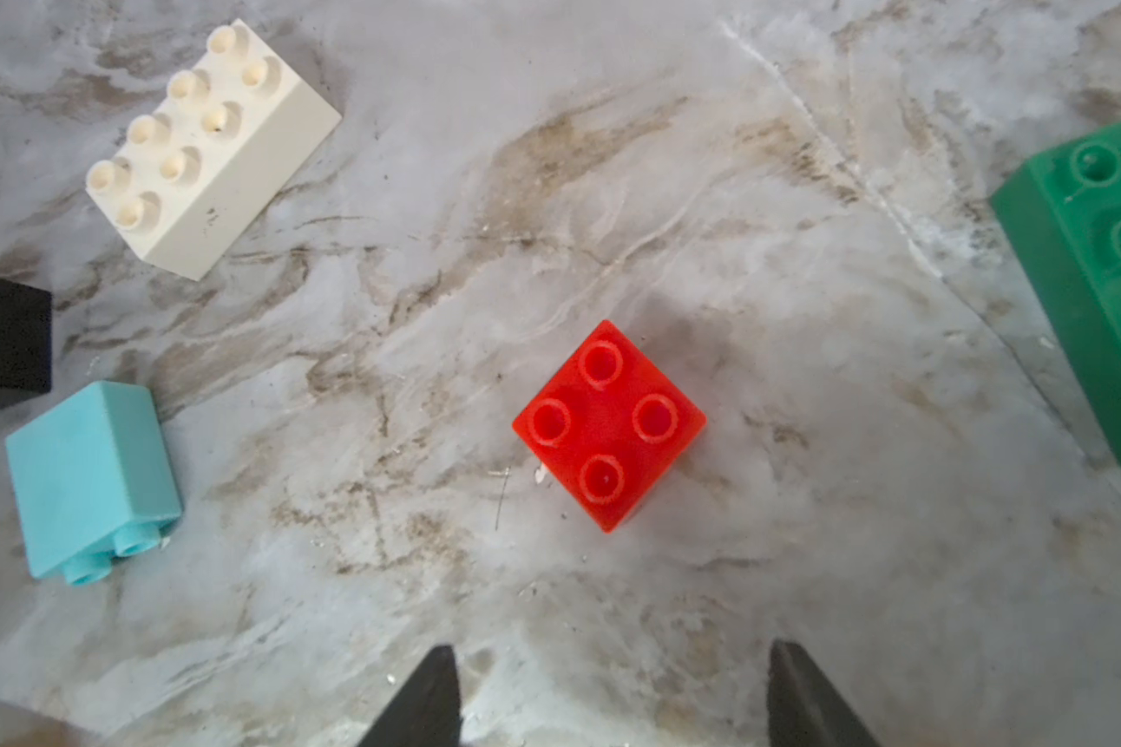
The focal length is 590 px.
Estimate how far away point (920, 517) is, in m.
0.131
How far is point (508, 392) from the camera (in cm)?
15.3
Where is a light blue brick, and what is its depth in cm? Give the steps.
Position in the image: (100, 507)
Opposite edges: (67, 399), (111, 561)
Apparent size = sqrt((111 - 67)^2 + (561 - 399)^2) = 168 px
Physical size: about 4.2 cm
Depth = focal length * physical size / apparent size = 590 * 4.2 / 168 = 14.8 cm
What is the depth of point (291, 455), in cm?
16.1
